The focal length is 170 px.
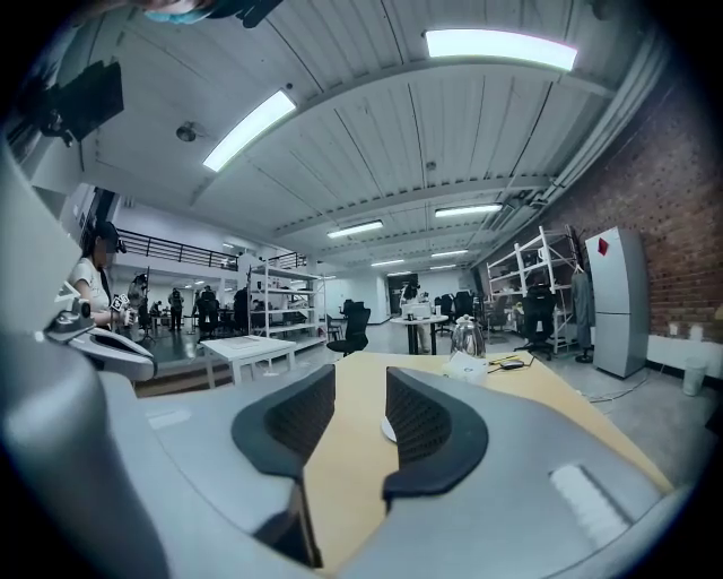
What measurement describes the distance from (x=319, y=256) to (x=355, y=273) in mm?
1232

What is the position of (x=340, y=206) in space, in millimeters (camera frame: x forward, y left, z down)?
(2951, 392, -1446)

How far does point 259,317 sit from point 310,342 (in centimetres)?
128.5

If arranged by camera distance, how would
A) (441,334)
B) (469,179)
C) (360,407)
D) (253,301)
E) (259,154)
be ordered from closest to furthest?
(360,407) < (259,154) < (469,179) < (253,301) < (441,334)

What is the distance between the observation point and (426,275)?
517.9cm

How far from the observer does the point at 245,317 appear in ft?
10.064

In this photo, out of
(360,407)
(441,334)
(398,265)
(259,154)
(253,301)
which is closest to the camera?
(360,407)

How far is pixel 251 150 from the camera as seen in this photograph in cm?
144.1

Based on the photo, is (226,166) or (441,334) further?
(441,334)

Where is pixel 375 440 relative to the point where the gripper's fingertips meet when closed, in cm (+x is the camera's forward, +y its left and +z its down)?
(20.5, -3.8, 30.4)

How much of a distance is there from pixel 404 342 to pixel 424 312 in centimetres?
167.1

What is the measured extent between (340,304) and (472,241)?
4.487 m

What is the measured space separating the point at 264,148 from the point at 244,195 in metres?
1.115

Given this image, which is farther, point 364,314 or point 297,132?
point 364,314

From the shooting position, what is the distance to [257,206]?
262.2cm

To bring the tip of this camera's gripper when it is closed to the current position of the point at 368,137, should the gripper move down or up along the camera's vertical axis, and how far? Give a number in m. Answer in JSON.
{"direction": "up", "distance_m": 1.711}

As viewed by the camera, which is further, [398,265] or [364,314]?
[398,265]

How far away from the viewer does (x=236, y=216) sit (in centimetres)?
278.6

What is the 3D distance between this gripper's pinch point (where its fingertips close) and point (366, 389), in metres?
0.574

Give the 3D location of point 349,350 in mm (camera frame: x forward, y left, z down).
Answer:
(2450, 184, 968)

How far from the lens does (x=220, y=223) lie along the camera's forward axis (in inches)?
114.03

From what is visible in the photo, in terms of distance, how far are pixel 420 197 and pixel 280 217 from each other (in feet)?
8.723

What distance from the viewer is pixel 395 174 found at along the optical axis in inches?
86.31

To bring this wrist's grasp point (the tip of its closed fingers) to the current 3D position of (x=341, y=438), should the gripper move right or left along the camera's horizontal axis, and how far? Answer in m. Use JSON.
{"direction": "left", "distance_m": 0.041}

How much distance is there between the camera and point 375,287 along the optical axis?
5.088m

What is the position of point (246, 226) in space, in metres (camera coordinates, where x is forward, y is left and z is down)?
(3.216, 2.519, -1.280)

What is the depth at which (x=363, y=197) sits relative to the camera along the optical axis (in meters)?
2.728
